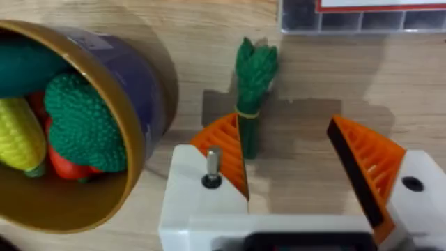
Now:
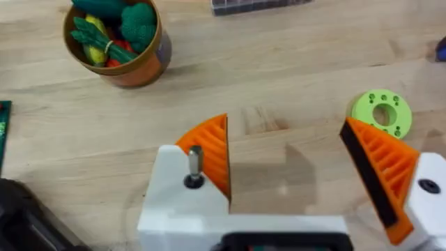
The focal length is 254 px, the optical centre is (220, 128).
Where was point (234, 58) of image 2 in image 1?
out of view
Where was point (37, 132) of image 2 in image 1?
out of view
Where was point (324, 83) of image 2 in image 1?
out of view
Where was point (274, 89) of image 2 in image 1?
out of view
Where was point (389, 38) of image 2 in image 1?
out of view
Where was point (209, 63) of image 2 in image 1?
out of view
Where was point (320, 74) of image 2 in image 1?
out of view
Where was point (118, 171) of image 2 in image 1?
out of view
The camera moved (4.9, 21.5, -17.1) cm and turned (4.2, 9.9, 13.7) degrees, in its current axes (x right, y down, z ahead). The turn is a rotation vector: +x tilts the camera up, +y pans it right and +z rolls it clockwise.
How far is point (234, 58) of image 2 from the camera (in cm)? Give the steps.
Match in image 1: out of view, so can't triangulate
Estimated depth ≈ 38.6 cm
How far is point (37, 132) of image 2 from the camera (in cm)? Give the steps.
Match in image 1: out of view, so can't triangulate
Estimated depth ≈ 36.4 cm
